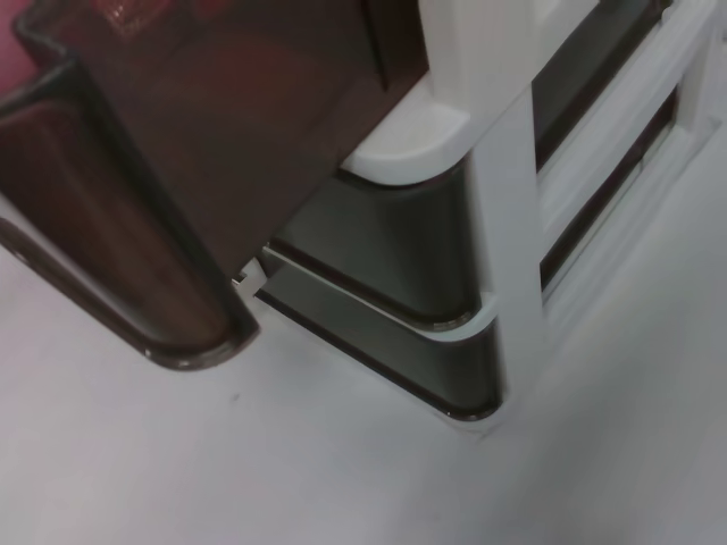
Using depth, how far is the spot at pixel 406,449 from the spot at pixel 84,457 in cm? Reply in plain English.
The spot at pixel 84,457 lies at a distance from the spot at pixel 406,449 of about 17.3 cm.
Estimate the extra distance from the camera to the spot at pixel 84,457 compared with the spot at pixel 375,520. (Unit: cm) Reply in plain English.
The distance from the camera to the spot at pixel 84,457 exceeds that to the spot at pixel 375,520 by 5.3 cm.
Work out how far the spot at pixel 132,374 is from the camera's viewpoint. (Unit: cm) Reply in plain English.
The spot at pixel 132,374 lies at roughly 40.0 cm from the camera.
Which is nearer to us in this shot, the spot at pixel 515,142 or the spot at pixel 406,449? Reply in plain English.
Measured from the camera, the closer of the spot at pixel 515,142 and the spot at pixel 406,449 is the spot at pixel 515,142.
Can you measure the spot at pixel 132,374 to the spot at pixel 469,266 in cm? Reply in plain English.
The estimated distance from the spot at pixel 469,266 to the spot at pixel 132,374 is 24.4 cm.
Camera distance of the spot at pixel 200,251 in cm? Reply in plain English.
The estimated depth of the spot at pixel 200,251 from the camera is 13.7 cm.
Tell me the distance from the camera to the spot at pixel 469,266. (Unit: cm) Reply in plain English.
Seen from the camera, the spot at pixel 469,266 lies at a depth of 22.7 cm.
